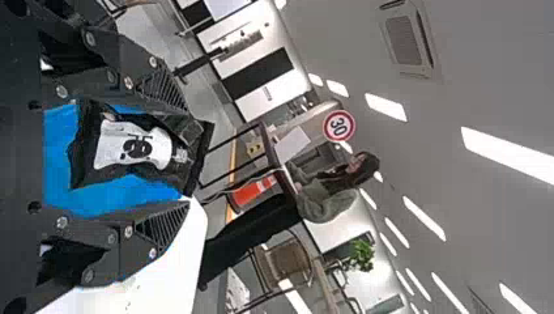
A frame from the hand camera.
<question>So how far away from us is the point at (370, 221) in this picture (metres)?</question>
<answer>6.92m.</answer>
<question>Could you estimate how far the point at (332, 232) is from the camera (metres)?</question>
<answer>6.88m.</answer>
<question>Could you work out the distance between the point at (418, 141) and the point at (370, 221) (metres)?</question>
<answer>3.65m.</answer>
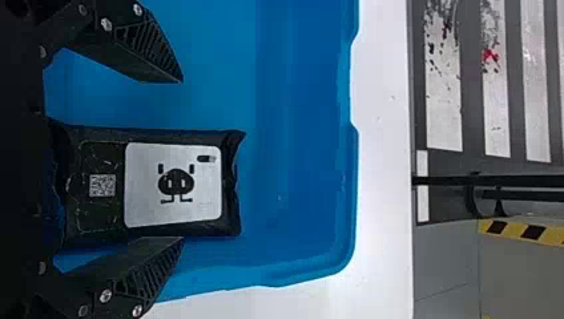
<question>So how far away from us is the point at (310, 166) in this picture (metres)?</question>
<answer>0.26m.</answer>
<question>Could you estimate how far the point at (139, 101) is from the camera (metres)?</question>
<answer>0.22m.</answer>
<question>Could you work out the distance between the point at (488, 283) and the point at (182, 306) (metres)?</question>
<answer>2.24m.</answer>
